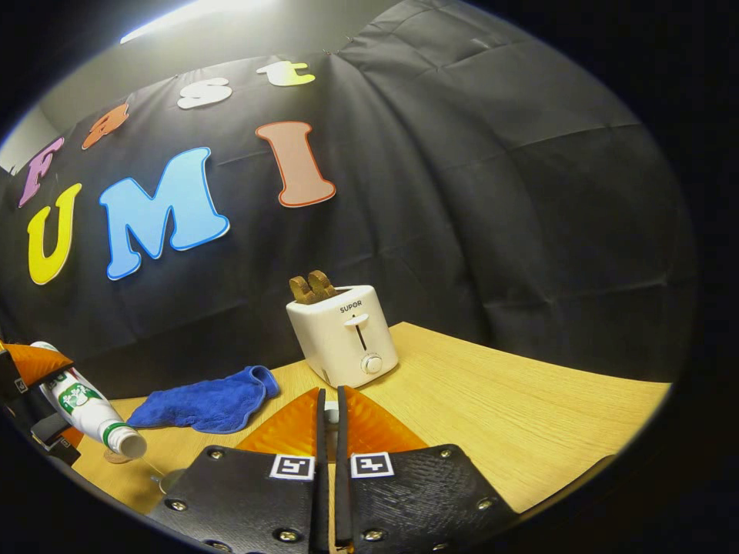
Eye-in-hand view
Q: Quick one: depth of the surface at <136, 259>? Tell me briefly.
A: It's 392 mm away.
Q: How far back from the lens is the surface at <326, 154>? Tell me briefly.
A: 661 mm or so.
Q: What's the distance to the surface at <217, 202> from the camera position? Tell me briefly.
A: About 503 mm.
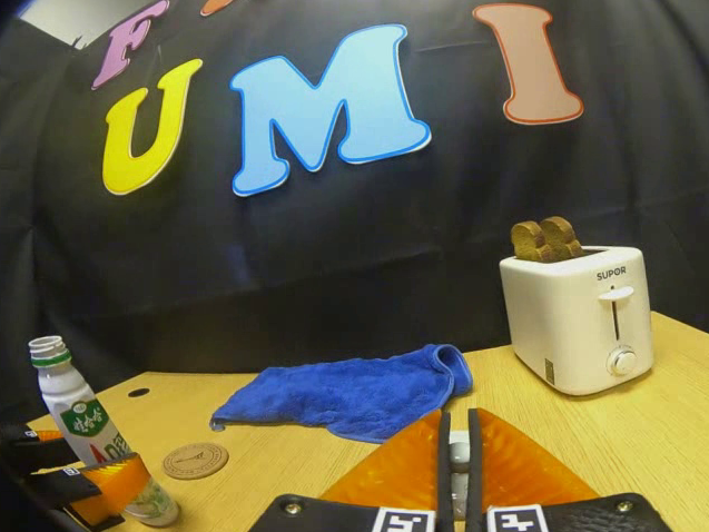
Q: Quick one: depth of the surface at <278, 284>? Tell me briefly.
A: It's 630 mm away.
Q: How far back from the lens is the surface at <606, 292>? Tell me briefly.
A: 273 mm or so.
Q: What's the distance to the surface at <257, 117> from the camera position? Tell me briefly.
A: About 614 mm.
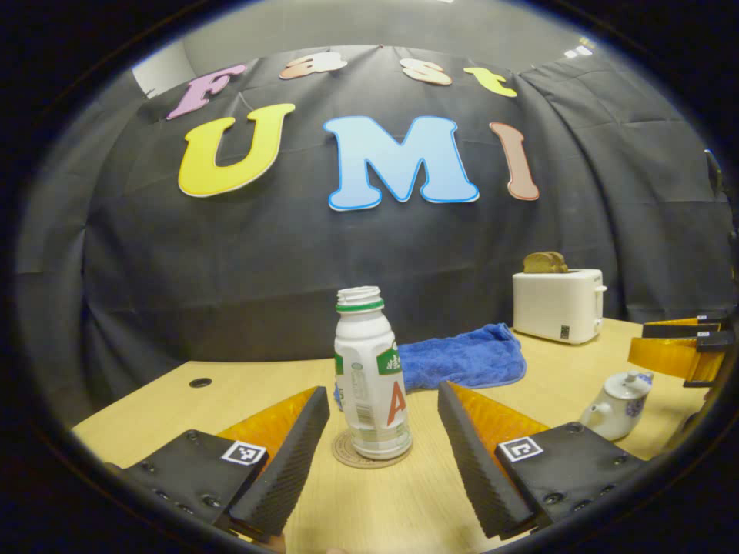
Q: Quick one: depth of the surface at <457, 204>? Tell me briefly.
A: It's 575 mm away.
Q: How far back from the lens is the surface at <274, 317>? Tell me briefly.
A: 542 mm or so.
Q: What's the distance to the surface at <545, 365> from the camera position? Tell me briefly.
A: About 337 mm.
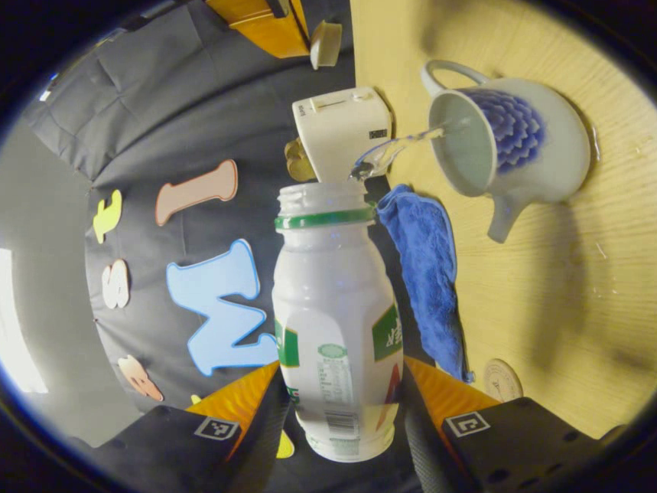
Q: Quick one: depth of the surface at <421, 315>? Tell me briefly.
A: It's 383 mm away.
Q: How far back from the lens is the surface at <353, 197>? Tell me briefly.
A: 88 mm or so.
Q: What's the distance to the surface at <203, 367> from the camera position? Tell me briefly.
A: About 608 mm.
